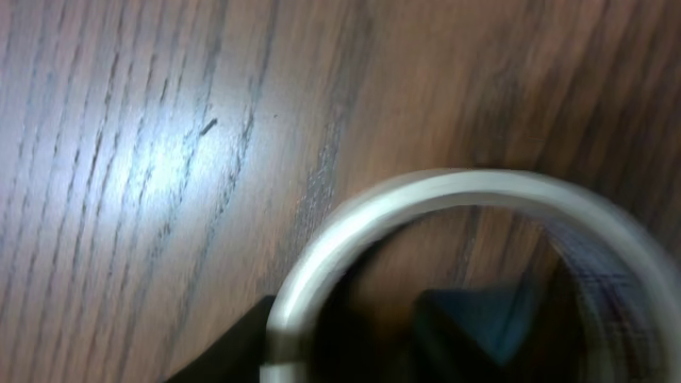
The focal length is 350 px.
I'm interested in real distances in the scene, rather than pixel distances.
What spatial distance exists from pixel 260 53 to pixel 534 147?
0.253 ft

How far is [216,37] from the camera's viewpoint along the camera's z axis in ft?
0.301

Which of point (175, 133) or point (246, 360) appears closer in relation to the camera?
point (246, 360)

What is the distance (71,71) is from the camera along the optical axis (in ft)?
0.308

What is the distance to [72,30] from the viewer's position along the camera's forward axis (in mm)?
93

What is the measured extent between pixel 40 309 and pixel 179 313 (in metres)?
0.042

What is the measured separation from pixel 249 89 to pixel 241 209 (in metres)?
0.033

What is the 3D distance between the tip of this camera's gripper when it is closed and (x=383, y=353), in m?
0.017

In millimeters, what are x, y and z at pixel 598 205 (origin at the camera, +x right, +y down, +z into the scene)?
(65, 4, 87)

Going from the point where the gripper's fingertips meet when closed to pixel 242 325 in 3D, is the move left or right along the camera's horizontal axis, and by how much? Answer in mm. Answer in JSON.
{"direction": "left", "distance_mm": 21}

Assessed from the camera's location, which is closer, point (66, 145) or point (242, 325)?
point (242, 325)

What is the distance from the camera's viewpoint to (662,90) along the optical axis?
0.292 feet

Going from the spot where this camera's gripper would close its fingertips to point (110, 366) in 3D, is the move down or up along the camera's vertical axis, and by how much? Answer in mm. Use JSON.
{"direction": "down", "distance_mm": 19}

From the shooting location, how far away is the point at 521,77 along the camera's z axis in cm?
9.0

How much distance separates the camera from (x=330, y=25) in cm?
9.0

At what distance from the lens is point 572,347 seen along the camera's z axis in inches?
3.71

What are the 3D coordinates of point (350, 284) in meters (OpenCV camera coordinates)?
(0.002, 0.025, 0.094)

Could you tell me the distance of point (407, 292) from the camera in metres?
0.094

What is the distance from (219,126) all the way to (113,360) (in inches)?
3.04

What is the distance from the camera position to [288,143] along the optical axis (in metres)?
0.094

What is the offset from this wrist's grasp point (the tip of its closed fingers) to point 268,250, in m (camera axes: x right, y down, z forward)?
(-0.020, -0.017, 0.002)

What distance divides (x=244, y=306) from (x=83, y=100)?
73 mm

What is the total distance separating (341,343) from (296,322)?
0.017 meters

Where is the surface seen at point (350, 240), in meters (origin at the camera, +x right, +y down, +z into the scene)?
(0.002, 0.012, 0.087)
